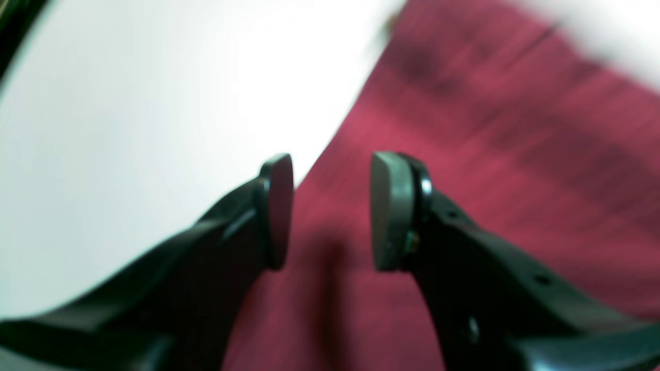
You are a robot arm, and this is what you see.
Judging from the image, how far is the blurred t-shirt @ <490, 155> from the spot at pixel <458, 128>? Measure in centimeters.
3 centimeters.

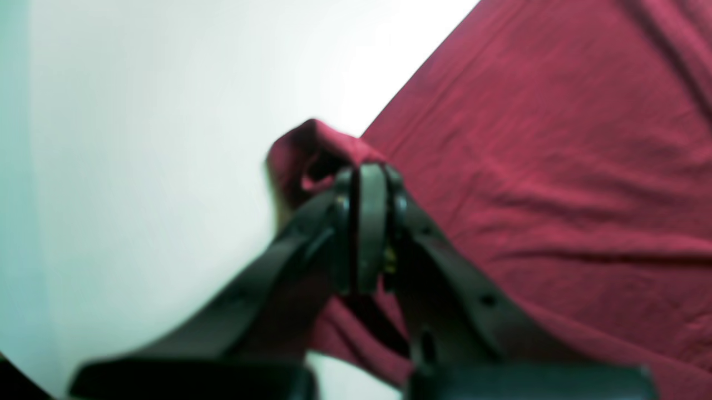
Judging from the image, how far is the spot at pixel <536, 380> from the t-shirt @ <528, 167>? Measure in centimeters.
16 centimeters.

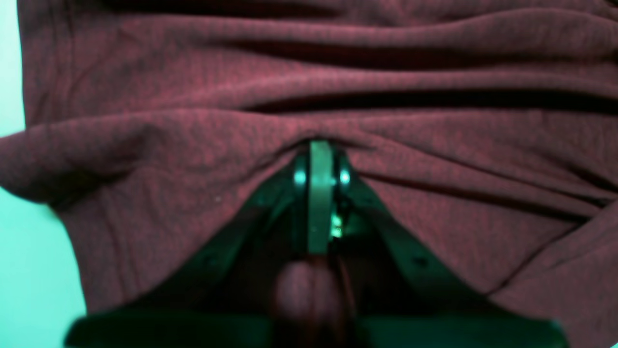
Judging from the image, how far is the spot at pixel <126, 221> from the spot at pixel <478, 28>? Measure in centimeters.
19 centimeters.

